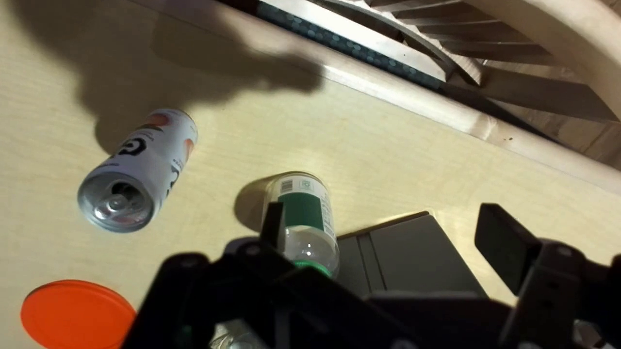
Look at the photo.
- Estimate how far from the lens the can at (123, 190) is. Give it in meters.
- 0.267 m
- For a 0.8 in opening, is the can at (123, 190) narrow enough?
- no
